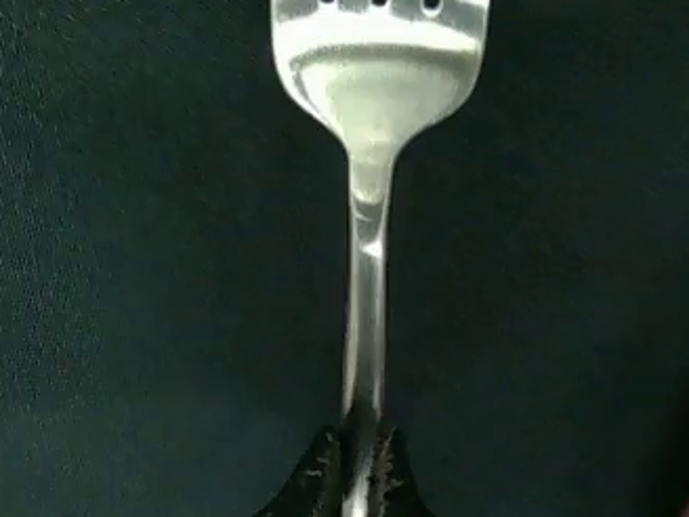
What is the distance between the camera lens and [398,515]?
0.323 feet

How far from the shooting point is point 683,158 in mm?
124

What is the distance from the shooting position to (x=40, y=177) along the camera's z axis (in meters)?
0.125

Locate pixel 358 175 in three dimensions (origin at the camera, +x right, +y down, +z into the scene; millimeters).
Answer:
(2, -12, 122)

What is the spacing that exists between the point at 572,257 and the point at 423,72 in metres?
0.040

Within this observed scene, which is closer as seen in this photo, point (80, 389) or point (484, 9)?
point (484, 9)

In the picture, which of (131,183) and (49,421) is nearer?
(131,183)

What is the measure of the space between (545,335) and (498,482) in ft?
0.113

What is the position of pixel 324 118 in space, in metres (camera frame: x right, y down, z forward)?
(-0.003, -0.019, 0.118)

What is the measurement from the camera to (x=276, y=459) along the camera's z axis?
0.498 ft

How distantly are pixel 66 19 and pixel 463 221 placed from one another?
6.2 cm

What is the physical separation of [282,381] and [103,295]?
0.033m

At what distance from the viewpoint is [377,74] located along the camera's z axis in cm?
11.6

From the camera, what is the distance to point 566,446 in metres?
0.151

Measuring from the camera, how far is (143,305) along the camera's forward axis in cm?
13.6

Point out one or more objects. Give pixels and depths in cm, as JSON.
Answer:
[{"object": "placemat", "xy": [38, 152], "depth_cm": 12.3}, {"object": "fork", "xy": [383, 26], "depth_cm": 11.3}]

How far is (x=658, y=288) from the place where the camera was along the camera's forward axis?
13.5 centimetres
